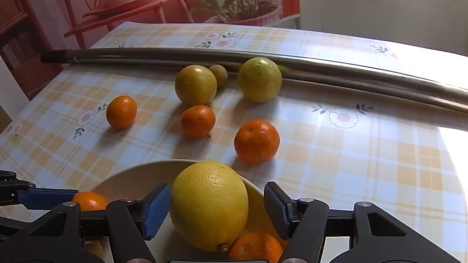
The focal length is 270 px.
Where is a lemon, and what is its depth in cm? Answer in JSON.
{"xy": [209, 205], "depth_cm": 15.3}
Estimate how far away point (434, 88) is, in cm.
21.5
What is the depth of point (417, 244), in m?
0.054
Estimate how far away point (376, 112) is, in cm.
24.2
